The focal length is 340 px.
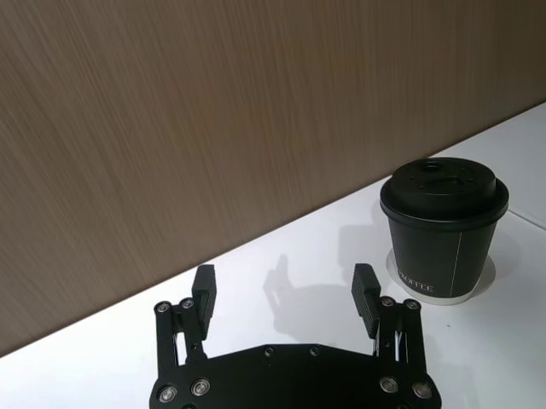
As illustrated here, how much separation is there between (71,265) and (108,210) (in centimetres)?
6.2

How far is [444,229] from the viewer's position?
215 millimetres

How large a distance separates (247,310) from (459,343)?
0.163m

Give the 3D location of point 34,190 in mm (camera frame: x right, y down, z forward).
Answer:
(-202, -8, 281)

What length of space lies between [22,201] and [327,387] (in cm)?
29.2

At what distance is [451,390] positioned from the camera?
20.0 cm

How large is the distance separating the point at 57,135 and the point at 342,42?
0.303 meters

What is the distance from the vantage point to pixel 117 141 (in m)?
0.299

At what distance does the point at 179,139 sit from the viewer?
325mm

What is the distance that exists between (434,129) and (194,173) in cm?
36.3

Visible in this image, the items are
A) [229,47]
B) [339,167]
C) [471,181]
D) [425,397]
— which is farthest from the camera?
[339,167]

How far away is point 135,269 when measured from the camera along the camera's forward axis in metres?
0.343

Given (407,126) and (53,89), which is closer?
(53,89)

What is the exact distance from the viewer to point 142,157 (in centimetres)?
31.3

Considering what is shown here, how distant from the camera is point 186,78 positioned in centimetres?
31.1

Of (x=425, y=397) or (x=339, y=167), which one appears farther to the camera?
(x=339, y=167)

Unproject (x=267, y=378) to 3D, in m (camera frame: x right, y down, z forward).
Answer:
(-0.002, 0.058, 0.108)

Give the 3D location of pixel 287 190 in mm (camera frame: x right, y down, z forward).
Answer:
(16, -11, 406)

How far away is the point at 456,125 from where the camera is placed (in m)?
0.514

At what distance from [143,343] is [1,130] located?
203 millimetres

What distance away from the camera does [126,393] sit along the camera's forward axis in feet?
0.778

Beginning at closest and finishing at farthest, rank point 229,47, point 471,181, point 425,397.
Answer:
point 425,397 < point 471,181 < point 229,47

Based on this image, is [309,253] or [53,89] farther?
[309,253]
